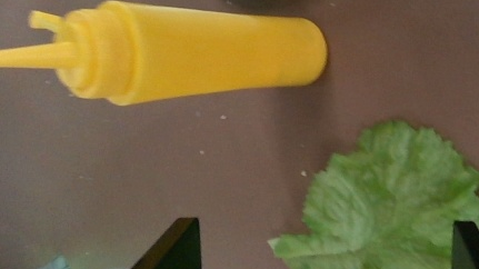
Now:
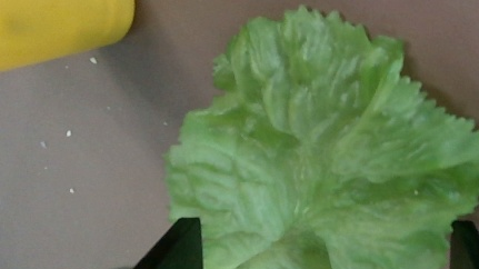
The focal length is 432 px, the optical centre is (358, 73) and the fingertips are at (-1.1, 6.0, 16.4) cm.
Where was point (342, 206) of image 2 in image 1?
[405, 249]
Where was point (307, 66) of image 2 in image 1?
[421, 162]
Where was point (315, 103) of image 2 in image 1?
[417, 185]
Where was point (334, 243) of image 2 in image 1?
[393, 268]
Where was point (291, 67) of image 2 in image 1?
[411, 158]
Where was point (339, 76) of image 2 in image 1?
[437, 176]
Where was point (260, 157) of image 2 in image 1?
[365, 198]
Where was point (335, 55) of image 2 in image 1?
[440, 164]
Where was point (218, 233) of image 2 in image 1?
[324, 232]
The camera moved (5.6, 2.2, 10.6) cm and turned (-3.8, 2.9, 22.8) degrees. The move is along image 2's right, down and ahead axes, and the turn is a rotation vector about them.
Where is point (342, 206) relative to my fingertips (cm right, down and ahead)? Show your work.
Same point in image 1: (405, 249)
Lens distortion: small
With the camera's turn undone = (405, 249) rotated by (3.8, -2.9, -22.8) degrees = (440, 189)
Shift in x = 440 - 342 = 98 px
Pixels from centre = 440 - 358 = 82 px
Depth = (focal length × move right - pixels from centre × move ahead) / shift = (432 × 5.6 - 82 × 10.6) / 98 = (2419.2 - 869.2) / 98 = 1550 / 98 = 15.8 cm
Right of the camera = (x - centre x) × depth / focal length = (342 - 358) × 15.8 / 432 = -0.6 cm
Down from the camera = (y - centre y) × depth / focal length = (206 - 73) × 15.8 / 432 = 4.9 cm
Offset = (right, down, depth) - fingertips = (-0.6, 4.9, 15.8) - (-1.1, 6.0, 16.4) = (0.5, -1.1, -0.6) cm
Between the fingers? maybe
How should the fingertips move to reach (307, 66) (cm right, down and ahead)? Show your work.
Same point in image 1: (421, 162)
Lens distortion: small
With the camera's turn undone = (421, 162) rotated by (3.8, -2.9, -22.8) degrees = (422, 106)
Shift in x = 422 - 307 = 115 px
Pixels from centre = 422 - 358 = 64 px
Depth = (focal length × move right - pixels from centre × move ahead) / shift = (432 × 5.6 - 64 × 10.6) / 115 = (2419.2 - 678.4) / 115 = 1740.8 / 115 = 15.1 cm
Right of the camera = (x - centre x) × depth / focal length = (307 - 358) × 15.1 / 432 = -1.8 cm
Down from the camera = (y - centre y) × depth / focal length = (66 - 73) × 15.1 / 432 = -0.2 cm
Offset = (right, down, depth) - fingertips = (-1.8, -0.2, 15.1) - (-1.1, 6.0, 16.4) = (-0.7, -6.2, -1.3) cm
Between the fingers? no
